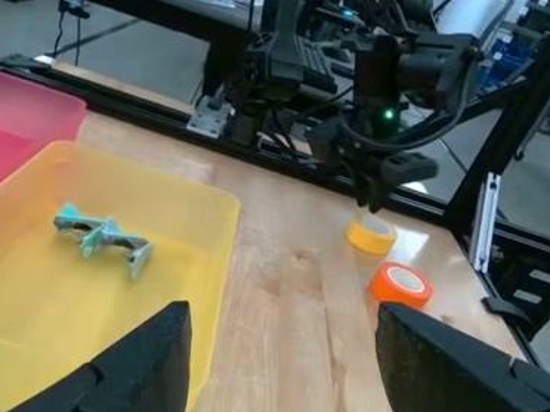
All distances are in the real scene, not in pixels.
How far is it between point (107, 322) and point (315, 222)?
0.337m

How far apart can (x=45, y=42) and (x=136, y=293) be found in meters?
3.604

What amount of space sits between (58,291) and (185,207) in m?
0.146

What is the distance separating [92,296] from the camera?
14.62 inches

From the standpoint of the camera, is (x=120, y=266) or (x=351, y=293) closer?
(x=120, y=266)

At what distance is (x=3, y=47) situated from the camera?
3022 mm

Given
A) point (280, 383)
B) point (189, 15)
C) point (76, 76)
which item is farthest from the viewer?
point (189, 15)

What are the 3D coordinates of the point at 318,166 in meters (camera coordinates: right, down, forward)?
(0.064, -0.059, 0.734)

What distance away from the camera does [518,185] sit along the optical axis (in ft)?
13.004

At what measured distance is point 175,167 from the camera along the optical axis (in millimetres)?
626

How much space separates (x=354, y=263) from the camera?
0.569 m

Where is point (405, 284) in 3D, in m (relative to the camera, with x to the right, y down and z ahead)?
(0.138, 0.084, 0.519)

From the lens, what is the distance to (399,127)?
560 mm

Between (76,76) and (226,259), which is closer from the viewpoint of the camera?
(226,259)

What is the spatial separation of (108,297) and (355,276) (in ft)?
0.918

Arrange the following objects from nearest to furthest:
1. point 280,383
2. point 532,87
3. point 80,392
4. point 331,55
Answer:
point 80,392, point 280,383, point 532,87, point 331,55

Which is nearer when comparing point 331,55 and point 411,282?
point 411,282

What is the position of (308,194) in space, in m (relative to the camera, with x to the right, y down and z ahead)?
(0.046, -0.016, 0.698)

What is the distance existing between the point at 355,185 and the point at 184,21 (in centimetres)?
57.6

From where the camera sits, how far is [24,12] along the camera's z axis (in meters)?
3.909

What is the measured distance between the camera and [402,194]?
0.788 metres

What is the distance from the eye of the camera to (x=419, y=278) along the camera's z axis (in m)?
0.538

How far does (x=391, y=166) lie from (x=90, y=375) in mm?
492
